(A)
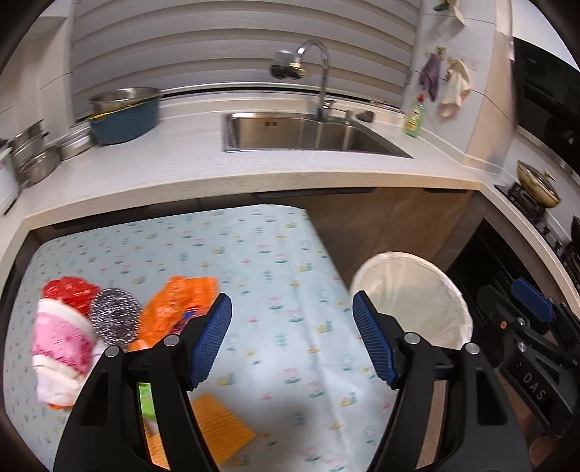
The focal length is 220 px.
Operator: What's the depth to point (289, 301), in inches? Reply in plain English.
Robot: 11.2 inches, roughly.
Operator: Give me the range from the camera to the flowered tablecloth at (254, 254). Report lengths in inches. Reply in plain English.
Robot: The flowered tablecloth at (254, 254) sits about 13.2 inches away.
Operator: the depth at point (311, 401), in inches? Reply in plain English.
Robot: About 7.5 inches.
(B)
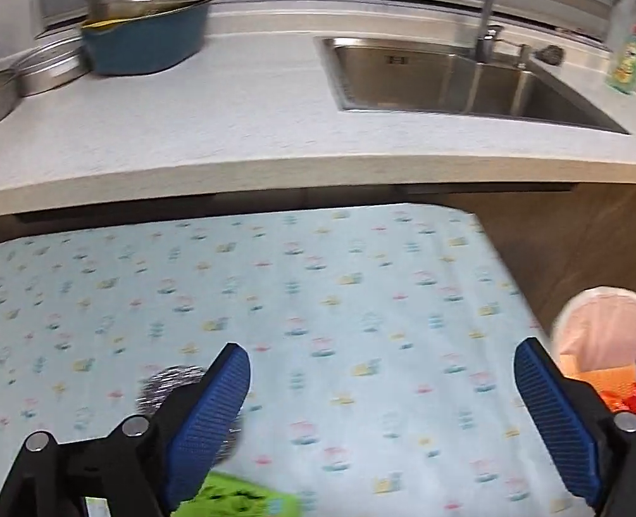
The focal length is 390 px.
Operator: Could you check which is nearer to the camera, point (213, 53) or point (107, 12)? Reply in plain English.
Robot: Point (107, 12) is the nearer one.
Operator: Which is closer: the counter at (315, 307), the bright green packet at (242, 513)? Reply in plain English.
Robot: The bright green packet is closer to the camera.
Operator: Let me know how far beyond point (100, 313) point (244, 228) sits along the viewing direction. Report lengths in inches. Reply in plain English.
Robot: About 3.3 inches.
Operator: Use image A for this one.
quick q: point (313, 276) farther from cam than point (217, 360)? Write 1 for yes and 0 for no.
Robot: 1
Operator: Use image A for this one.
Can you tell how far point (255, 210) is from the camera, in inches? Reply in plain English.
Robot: Estimated at 16.5 inches.
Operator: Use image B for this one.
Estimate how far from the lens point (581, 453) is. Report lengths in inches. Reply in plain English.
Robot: Approximately 2.5 inches.
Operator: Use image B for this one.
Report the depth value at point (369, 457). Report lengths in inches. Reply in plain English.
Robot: About 9.9 inches from the camera.
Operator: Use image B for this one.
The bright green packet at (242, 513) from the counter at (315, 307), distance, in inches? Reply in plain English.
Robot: It comes to 7.6 inches.
